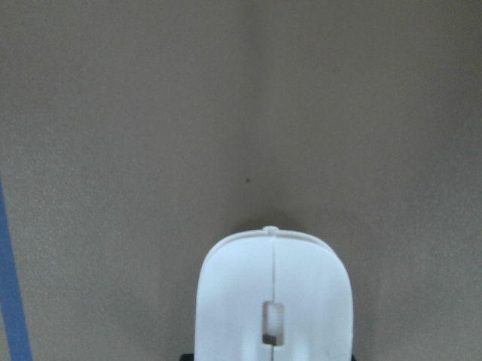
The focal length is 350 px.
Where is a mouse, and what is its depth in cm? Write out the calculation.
Position in the image: (275, 298)
Opposite edges: (196, 293), (351, 293)
Apparent span = 351 - 196 = 155 px
True span ~ 6.1 cm
Depth = focal length * true span / apparent span = 350 * 6.1 / 155 = 13.8 cm
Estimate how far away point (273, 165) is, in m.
0.142
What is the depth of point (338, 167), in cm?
14.1
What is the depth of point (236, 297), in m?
0.136
